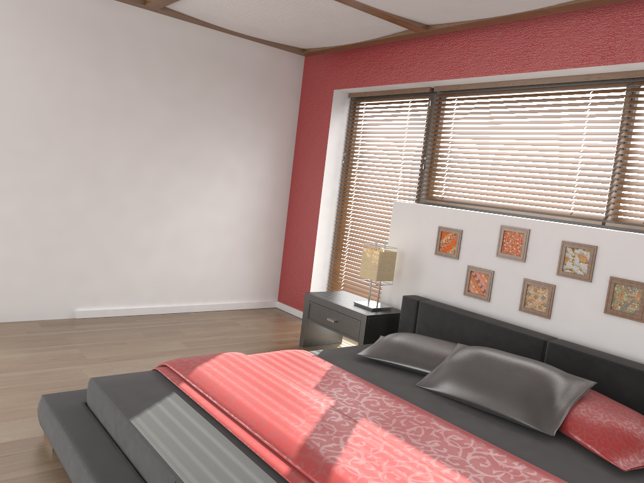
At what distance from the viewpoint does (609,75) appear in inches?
128

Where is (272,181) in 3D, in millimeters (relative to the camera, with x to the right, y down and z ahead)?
(-474, -569, 5288)

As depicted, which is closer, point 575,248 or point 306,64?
point 575,248

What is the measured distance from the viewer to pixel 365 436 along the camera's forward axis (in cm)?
206

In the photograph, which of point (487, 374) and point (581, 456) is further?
point (487, 374)

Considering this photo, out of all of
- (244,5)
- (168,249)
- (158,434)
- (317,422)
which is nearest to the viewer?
(158,434)

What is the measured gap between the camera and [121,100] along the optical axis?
14.2ft

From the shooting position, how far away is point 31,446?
2399mm

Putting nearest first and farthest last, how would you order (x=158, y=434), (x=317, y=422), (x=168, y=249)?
(x=158, y=434)
(x=317, y=422)
(x=168, y=249)

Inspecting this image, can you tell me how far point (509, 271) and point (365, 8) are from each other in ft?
6.04

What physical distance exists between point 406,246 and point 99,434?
2526 millimetres

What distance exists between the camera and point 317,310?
165 inches

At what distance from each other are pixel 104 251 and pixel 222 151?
1.31 metres

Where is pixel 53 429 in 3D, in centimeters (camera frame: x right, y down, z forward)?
(-110, 77, 228)

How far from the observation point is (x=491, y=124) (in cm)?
387

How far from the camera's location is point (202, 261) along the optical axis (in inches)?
196

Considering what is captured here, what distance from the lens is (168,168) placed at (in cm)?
464

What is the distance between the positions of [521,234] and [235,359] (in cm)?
185

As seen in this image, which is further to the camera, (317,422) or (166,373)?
(166,373)

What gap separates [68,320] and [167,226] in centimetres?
107

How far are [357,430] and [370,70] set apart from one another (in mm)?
3280

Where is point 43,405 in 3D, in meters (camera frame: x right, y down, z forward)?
(-1.22, 0.72, 2.44)

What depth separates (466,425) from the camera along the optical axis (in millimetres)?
2401
